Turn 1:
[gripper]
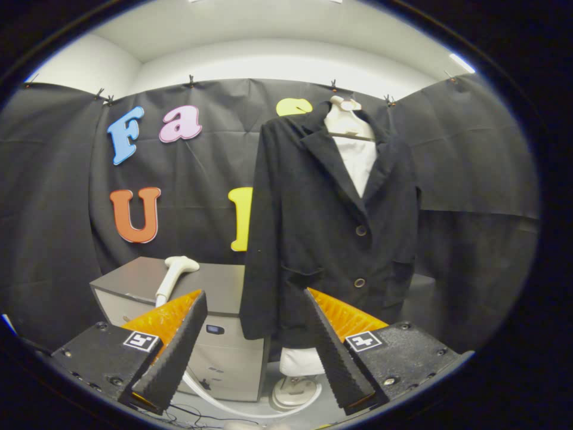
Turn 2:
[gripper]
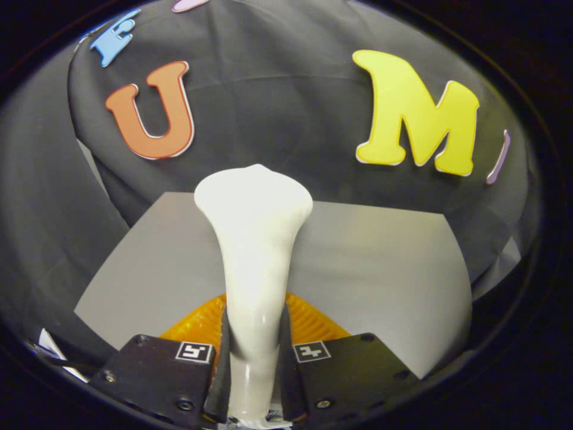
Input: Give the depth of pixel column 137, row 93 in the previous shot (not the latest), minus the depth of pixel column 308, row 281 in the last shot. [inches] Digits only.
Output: 16.8
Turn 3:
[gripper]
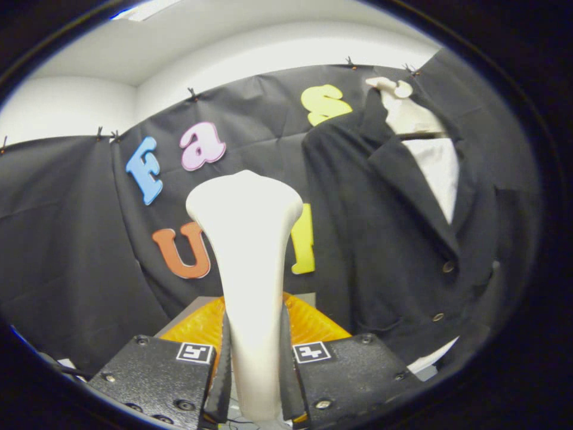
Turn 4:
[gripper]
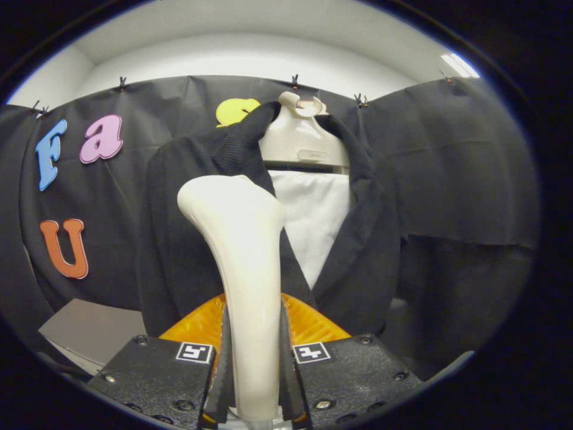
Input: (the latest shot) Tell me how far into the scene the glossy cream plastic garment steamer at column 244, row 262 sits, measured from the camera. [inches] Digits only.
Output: 4.5
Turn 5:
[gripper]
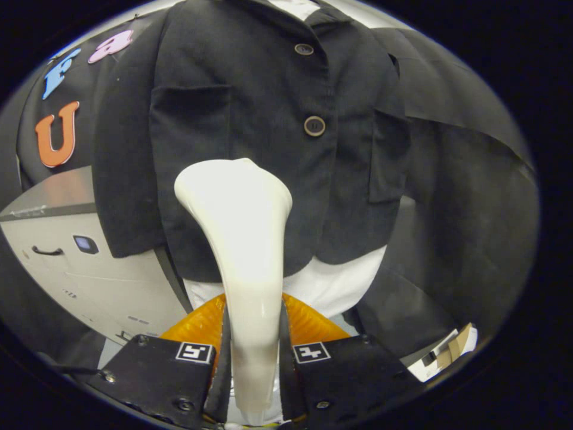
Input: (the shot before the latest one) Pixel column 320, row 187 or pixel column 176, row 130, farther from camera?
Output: pixel column 176, row 130
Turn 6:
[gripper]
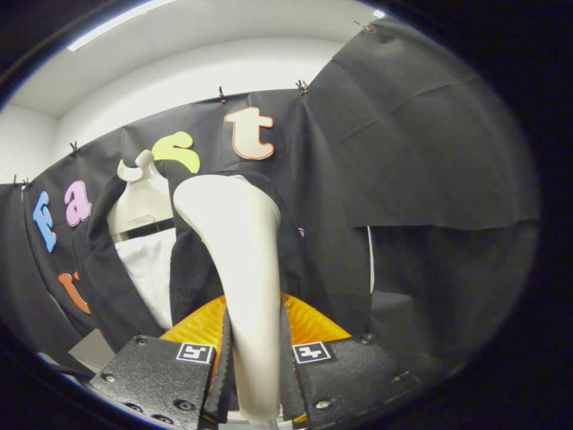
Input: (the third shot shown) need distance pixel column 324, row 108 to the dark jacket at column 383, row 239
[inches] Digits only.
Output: 26.4
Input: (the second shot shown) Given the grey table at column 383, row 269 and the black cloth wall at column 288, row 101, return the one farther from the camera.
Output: black cloth wall
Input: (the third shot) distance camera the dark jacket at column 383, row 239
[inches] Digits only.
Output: 9.0
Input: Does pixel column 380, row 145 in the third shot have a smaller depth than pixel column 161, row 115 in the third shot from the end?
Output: yes
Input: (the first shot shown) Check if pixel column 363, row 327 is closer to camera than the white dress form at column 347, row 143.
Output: yes
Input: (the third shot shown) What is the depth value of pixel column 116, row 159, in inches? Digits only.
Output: 24.9
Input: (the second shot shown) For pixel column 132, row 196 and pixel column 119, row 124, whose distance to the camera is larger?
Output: pixel column 132, row 196
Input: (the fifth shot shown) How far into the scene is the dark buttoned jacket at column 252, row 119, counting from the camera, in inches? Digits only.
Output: 6.1
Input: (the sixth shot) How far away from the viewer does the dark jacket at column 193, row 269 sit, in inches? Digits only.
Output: 7.7
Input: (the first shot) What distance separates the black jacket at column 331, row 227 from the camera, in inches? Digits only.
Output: 14.2
